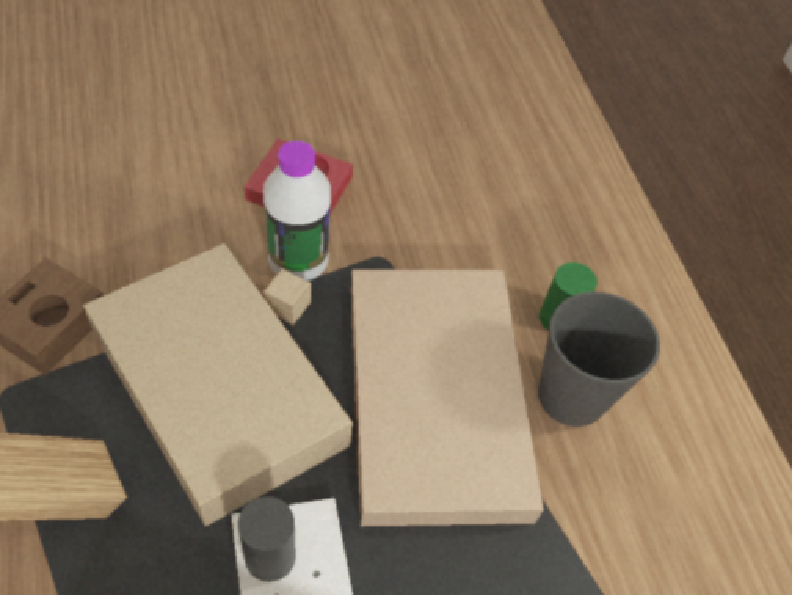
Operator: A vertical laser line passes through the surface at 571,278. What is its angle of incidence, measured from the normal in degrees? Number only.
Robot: 0
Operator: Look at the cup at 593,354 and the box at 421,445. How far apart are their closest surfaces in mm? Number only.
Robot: 17
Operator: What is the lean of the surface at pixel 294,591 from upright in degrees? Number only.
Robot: 90
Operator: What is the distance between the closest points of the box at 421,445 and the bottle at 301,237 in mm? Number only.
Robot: 34
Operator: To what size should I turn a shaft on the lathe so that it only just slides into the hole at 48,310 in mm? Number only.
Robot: 34
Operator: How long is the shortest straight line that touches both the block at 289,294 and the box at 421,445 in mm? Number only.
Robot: 38
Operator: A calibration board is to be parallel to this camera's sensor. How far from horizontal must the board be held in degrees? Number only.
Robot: 37
